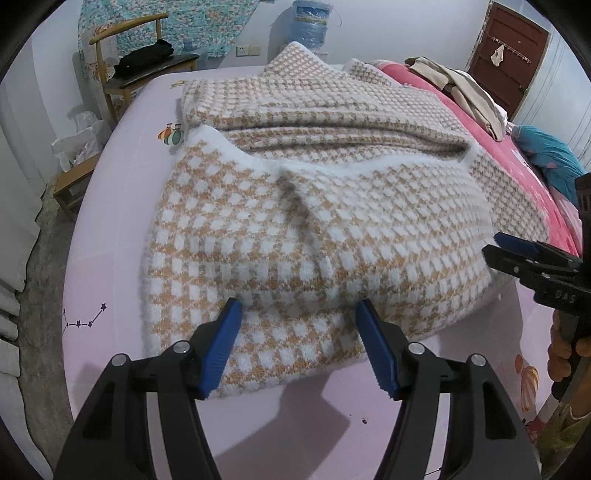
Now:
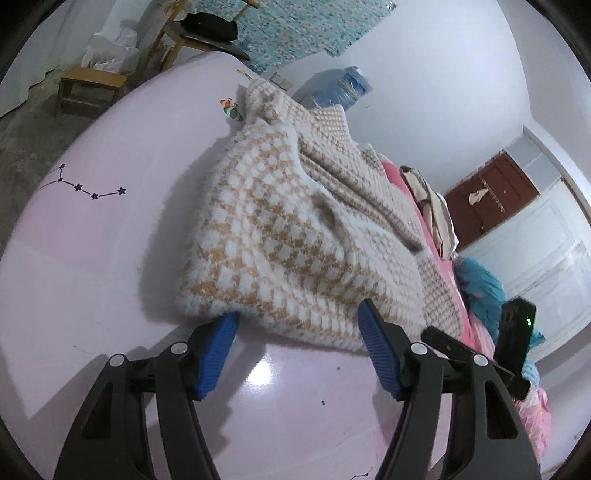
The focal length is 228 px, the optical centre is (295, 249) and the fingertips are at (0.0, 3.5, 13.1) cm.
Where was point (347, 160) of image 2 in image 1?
[326, 95]
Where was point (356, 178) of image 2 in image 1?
[341, 111]
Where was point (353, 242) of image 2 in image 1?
[326, 237]
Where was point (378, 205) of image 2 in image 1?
[385, 125]
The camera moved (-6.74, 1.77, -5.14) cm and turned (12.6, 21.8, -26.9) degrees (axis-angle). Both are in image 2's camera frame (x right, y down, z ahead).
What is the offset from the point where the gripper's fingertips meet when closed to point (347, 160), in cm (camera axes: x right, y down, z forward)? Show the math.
Match in image 1: (326, 95)
Lens distortion: too large to triangulate
Depth by eye ≈ 32.0 cm
Right of the camera ≈ 7.9 cm
Down from the camera ≈ -13.4 cm
Offset = (right, down, depth) - fingertips = (7.9, -13.4, 32.0) - (0.0, 3.5, 13.1) = (7.9, -16.9, 18.9) cm
Is that point where the fingertips would close? no
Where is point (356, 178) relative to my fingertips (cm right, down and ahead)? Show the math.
Match in image 1: (341, 111)
Lens distortion: too large to triangulate
Depth by eye ≈ 28.0 cm
Right of the camera ≈ 7.9 cm
Down from the camera ≈ -9.3 cm
Offset = (right, down, depth) - fingertips = (7.9, -9.3, 28.0) - (0.0, 3.5, 13.1) = (7.9, -12.8, 14.9) cm
Is that point where the fingertips would close? no
